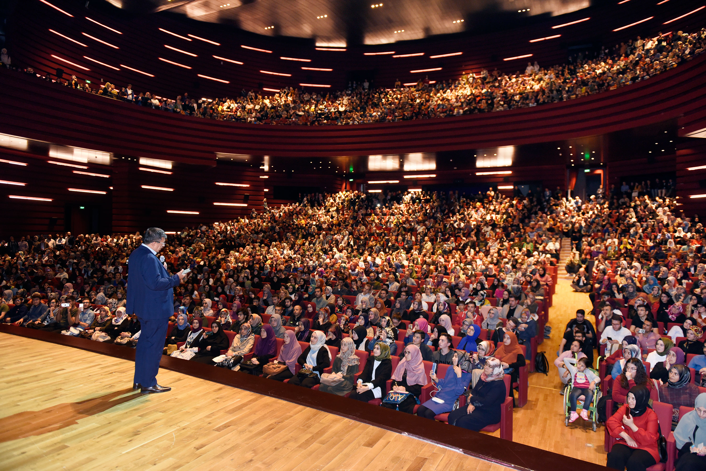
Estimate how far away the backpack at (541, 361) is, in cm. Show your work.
Edges: (542, 351), (541, 372)
Real size ≈ 27.4 cm
Size in the image = sqrt((542 - 541)^2 + (372 - 351)^2) = 21 px
Focal length ≈ 440 px
Depth = focal length * real size / size in the image = 440 * 27.4 / 21 = 574.1 cm
